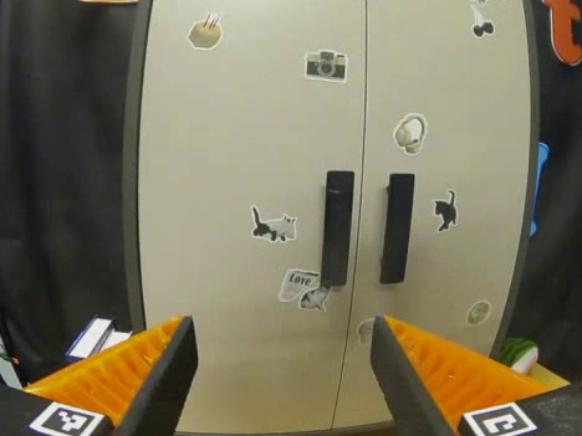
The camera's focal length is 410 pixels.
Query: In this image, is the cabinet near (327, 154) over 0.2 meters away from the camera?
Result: Yes
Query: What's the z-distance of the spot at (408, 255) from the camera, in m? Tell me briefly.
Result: I'd estimate 0.471 meters.
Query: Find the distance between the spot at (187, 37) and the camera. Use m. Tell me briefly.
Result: It's roughly 0.376 meters from the lens.
